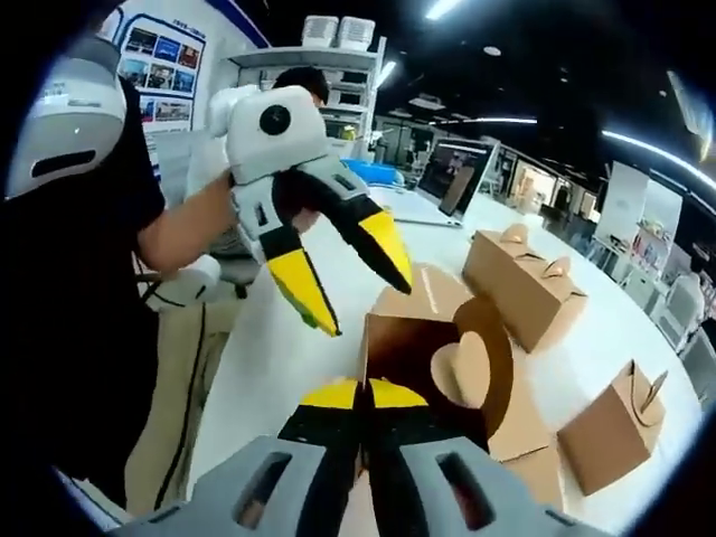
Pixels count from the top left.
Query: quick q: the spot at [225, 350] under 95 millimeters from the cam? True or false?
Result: false
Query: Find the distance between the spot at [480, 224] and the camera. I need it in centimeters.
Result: 69.7
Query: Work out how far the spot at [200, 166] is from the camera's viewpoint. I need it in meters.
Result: 0.598
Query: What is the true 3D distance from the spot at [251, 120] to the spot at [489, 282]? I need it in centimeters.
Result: 34.8
